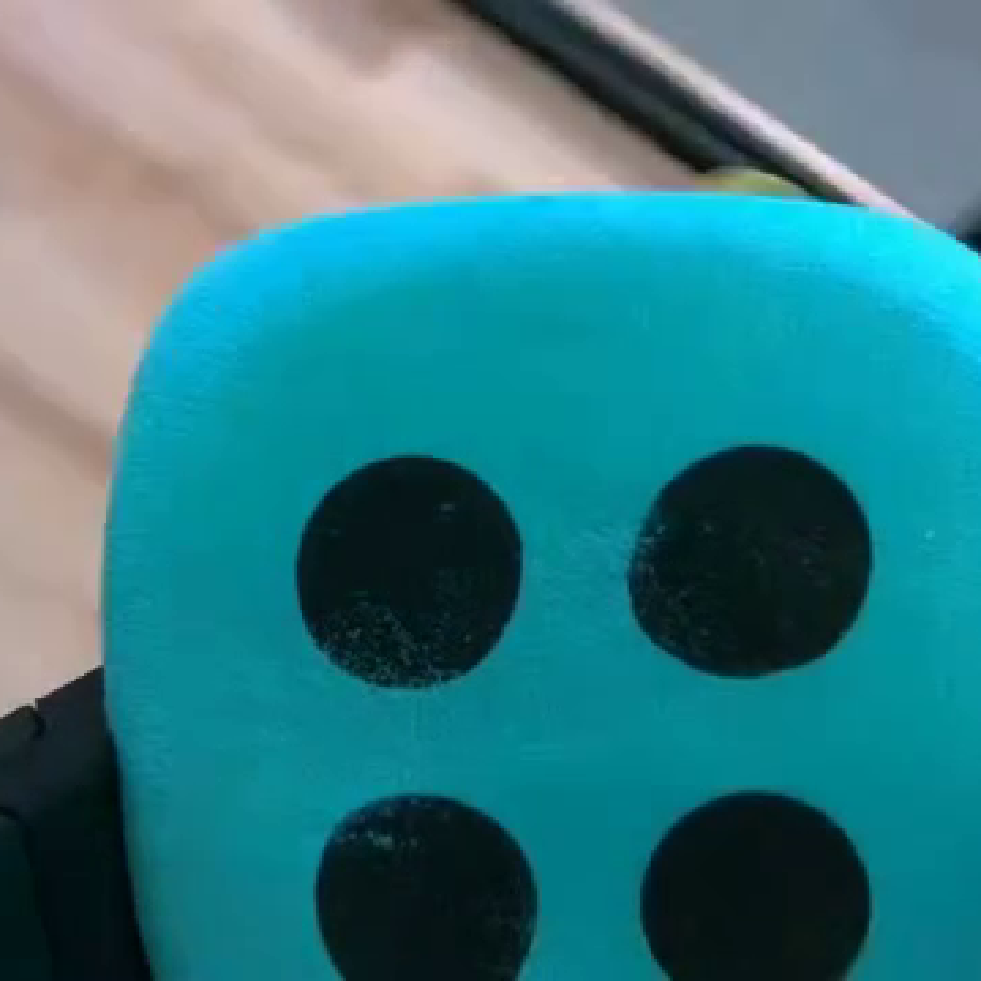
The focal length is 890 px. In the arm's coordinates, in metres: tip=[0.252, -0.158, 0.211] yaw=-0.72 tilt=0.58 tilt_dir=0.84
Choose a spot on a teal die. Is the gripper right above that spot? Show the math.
Teal die: at (600, 589)
Going straight down, the gripper lands at: (603, 639)
Offset right in the picture ≈ -0.004 m
Offset up in the picture ≈ 0.002 m
Picture right, in the arm's axes = (cos(yaw), sin(yaw)) = (cos(-0.72), sin(-0.72)) = (0.752, -0.659)
Picture up, in the arm's axes = (-sin(yaw), cos(yaw)) = (0.659, 0.752)
Move = offset right × picture right + offset up × picture up = -0.004 × (0.752, -0.659) + 0.002 × (0.659, 0.752) = (-0.002, 0.004) m
New position = tip + move = (0.252, -0.158) + (-0.002, 0.004) = (0.250, -0.154) m
Length of the move = √((-0.002)² + 0.004²) = 0.004 m
Lined up (within 0.02 m)? 0.004 < 0.02, so yes
